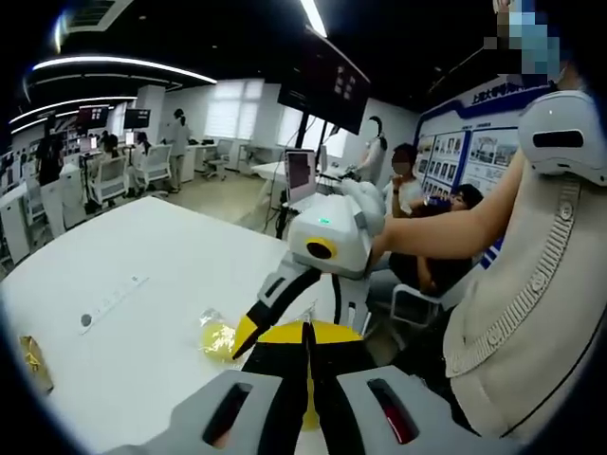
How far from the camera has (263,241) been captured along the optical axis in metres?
0.764

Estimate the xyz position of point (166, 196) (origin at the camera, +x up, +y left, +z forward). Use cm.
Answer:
(53.1, 240.9, 279.4)

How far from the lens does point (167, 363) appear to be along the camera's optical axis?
25.1 cm

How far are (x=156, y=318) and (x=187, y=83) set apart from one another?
22.101 ft

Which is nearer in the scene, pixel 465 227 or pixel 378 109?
pixel 465 227

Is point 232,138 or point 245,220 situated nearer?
point 245,220

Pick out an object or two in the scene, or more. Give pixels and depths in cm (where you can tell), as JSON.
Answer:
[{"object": "table", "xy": [152, 275], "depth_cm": 44.1}, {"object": "white strip", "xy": [114, 301]}, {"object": "small crumpled yellow wrapper", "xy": [218, 338], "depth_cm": 31.7}, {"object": "yellow block", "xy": [332, 334], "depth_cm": 8.6}]

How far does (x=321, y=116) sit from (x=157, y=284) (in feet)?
2.757

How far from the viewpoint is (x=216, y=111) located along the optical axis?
437.5 cm

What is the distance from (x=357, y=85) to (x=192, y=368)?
1.223 m

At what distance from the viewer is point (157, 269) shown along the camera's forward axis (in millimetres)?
470

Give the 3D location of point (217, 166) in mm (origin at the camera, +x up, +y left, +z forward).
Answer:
(1416, 2069, 4160)

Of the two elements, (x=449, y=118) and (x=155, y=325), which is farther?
(x=449, y=118)

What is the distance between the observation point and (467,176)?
5.301 ft

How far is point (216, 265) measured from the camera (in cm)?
57.0

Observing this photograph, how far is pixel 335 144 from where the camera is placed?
4305mm

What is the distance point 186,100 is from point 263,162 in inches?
134.28

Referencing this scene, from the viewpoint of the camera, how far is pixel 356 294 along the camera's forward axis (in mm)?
183
